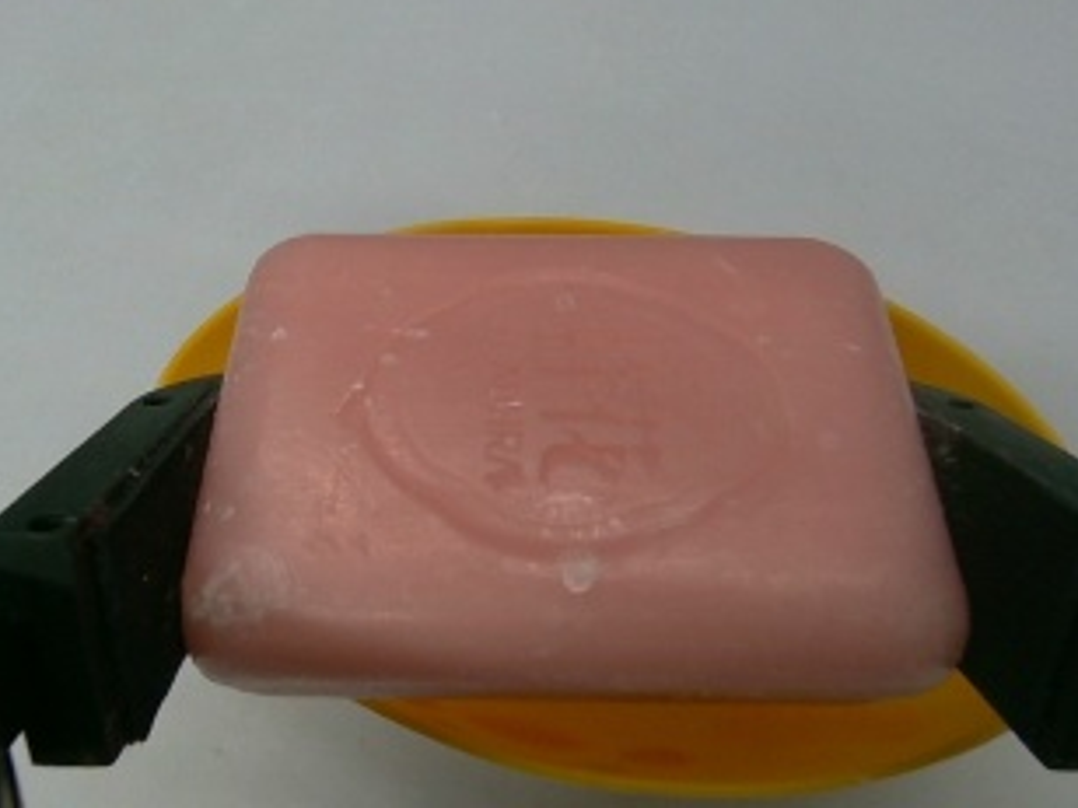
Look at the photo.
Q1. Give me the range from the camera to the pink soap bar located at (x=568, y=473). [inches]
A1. Looks like 2.8 inches.

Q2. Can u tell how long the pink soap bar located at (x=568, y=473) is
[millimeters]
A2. It measures roughly 71 millimeters.

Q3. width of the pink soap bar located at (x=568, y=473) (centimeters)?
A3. That'd be about 4.8 centimeters.

